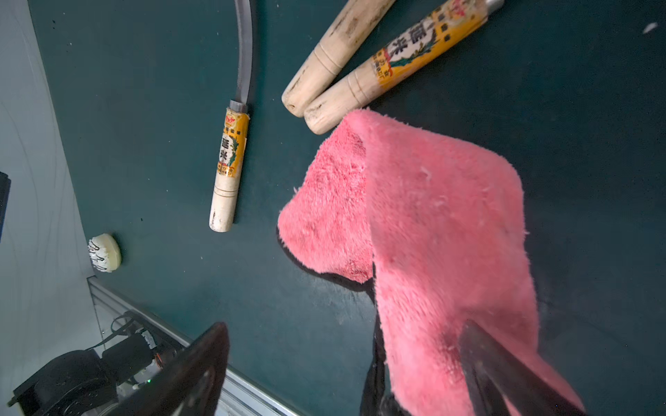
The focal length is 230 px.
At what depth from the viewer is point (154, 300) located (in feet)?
1.437

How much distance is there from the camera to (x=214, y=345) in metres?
0.081

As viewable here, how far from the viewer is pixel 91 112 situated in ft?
1.404

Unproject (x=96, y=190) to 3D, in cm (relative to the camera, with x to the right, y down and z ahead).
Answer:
(-49.8, -2.4, 47.9)

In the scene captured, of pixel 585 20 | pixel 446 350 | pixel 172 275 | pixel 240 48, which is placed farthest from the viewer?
pixel 172 275

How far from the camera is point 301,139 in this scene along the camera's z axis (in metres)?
0.221

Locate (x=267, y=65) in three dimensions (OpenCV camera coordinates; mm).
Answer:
(-69, -123, 225)

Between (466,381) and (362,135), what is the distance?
105mm

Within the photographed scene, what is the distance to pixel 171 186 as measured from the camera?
13.41 inches

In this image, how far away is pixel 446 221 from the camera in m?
0.101

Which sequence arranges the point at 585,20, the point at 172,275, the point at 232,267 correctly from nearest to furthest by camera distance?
the point at 585,20
the point at 232,267
the point at 172,275

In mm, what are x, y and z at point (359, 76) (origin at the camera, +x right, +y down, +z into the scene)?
(14, -82, 163)

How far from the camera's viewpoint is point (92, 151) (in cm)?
45.6

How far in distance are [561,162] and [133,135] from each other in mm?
517

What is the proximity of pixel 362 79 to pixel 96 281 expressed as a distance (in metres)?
0.795

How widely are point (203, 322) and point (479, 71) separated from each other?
1.469ft

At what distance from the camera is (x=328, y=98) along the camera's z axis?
17.5 centimetres

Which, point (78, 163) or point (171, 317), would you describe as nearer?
point (171, 317)

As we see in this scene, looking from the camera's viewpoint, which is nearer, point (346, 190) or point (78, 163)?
point (346, 190)

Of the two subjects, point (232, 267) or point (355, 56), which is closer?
point (355, 56)

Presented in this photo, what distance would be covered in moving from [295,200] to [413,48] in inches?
4.58

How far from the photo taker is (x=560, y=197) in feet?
0.467

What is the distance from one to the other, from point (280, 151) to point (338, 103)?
89 mm
